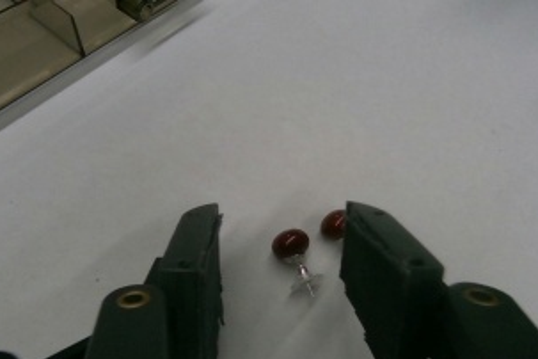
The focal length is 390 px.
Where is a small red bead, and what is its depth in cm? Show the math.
Pixel: (292, 240)
Opposite edges: (272, 244), (308, 244)
Apparent span = 308 - 272 = 36 px
Actual span ≈ 1.1 cm
Distance = focal length * actual span / apparent span = 390 * 1.1 / 36 = 11.9 cm
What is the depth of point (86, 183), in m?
0.126
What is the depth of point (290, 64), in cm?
16.0
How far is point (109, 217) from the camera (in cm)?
12.1
